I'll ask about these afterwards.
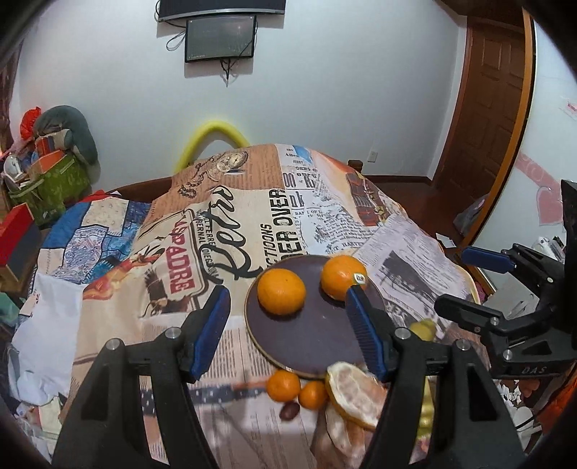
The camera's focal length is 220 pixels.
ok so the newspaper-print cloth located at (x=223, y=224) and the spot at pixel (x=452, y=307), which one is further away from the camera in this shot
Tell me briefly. The newspaper-print cloth located at (x=223, y=224), by depth.
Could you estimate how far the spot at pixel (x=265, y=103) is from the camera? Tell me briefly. 1.24m, roughly.
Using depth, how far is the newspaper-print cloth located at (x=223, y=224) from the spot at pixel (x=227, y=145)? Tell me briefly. Roughly 1.10m.
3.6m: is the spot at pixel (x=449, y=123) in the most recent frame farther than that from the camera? no
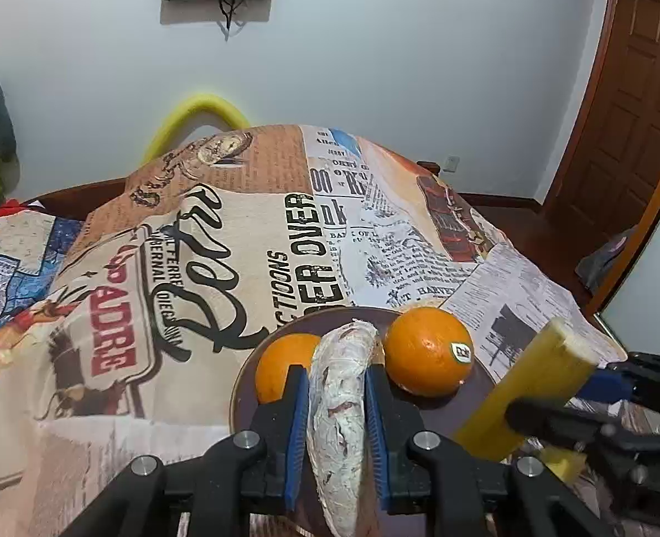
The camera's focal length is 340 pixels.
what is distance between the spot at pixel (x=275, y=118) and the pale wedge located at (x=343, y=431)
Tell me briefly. approx 1.42m
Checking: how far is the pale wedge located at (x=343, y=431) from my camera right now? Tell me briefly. About 0.10m.
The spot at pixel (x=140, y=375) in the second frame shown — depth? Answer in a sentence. The spot at pixel (x=140, y=375) in the second frame shown sits about 0.20m away.
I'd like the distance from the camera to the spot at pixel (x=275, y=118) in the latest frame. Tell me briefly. Around 1.32m.
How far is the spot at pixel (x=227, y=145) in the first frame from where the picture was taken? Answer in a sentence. It's roughly 1.35m from the lens.
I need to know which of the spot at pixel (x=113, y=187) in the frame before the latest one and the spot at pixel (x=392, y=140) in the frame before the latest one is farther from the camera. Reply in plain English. The spot at pixel (x=392, y=140) in the frame before the latest one, I'd say.
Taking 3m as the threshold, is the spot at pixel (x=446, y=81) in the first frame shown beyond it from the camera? no
